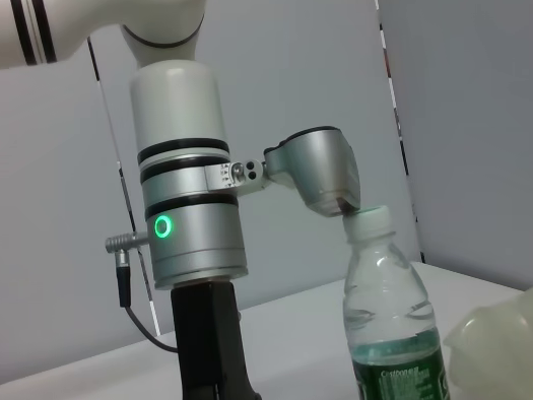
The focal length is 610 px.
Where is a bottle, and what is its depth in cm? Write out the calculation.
Location: (389, 320)
Opposite edges: (346, 331), (432, 312)
Size in the image = sqrt((432 - 346)**2 + (331 - 312)**2) = 88 px
True size ~ 5.7 cm
Depth = focal length * true size / size in the image = 610 * 5.7 / 88 = 39.5 cm
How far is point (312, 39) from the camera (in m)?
0.860
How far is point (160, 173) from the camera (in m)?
0.377
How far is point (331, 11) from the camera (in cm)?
86.7
